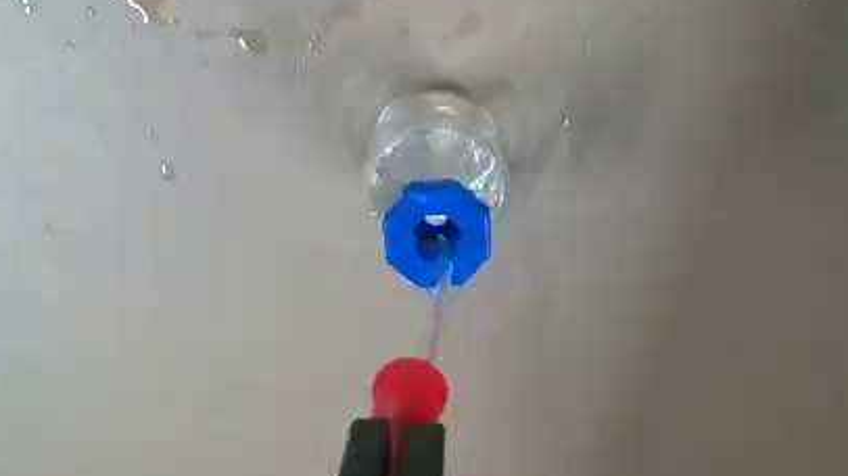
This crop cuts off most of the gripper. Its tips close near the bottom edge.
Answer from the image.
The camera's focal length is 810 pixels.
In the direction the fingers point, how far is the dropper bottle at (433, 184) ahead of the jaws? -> 11.2 cm from the fingertips.
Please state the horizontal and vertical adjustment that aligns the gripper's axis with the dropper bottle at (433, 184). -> You'd move 0.4 cm to the right and 3.9 cm up.
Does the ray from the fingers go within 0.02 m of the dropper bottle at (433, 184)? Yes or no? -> no
